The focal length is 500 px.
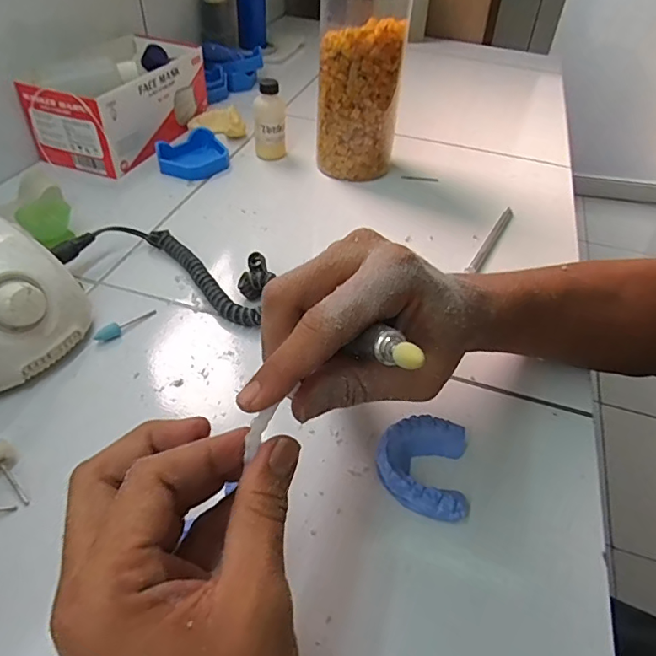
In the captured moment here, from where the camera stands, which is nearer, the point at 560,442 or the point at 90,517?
the point at 90,517

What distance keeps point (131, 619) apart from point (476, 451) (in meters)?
0.23

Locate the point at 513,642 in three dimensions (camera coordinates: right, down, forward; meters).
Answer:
(0.091, 0.155, 0.250)

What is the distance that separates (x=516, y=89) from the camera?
95.7 centimetres

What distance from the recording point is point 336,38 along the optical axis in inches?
18.70

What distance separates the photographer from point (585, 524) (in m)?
0.30

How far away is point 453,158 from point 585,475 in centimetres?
44.1

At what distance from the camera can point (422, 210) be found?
54.0 centimetres

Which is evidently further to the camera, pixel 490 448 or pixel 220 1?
pixel 220 1

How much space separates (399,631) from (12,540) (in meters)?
0.21

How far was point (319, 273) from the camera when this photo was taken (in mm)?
240

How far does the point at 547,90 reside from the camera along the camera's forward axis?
0.94m

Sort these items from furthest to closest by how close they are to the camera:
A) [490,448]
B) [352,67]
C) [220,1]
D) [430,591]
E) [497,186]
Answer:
[220,1]
[497,186]
[352,67]
[490,448]
[430,591]

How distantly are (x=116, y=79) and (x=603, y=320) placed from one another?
52.8cm

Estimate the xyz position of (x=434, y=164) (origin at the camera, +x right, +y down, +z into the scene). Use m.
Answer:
(0.133, -0.204, 0.613)

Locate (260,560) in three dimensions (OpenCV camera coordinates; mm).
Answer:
(-25, 88, 193)

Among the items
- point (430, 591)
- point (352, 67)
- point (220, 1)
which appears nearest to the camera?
point (430, 591)

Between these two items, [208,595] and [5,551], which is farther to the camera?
[5,551]

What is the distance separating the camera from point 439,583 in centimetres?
26.9

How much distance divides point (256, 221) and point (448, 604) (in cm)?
37.2

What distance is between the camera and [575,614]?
259 mm

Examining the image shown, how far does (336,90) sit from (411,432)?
0.36 m

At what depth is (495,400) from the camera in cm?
35.8
